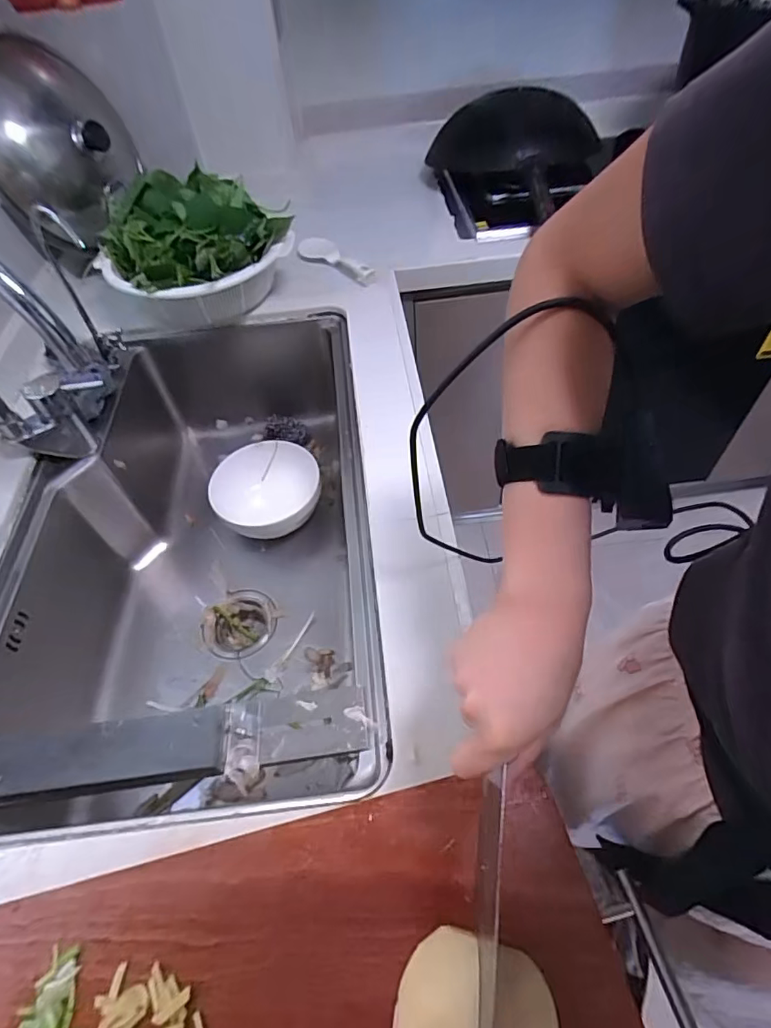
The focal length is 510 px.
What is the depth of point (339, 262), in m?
0.91
